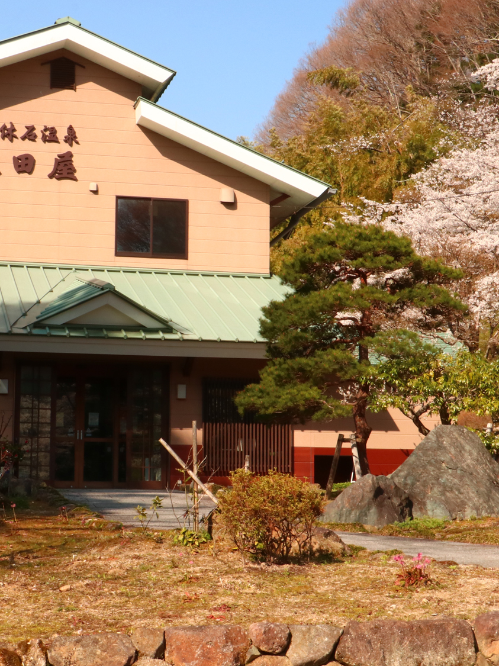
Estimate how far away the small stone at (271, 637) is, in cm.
563.7
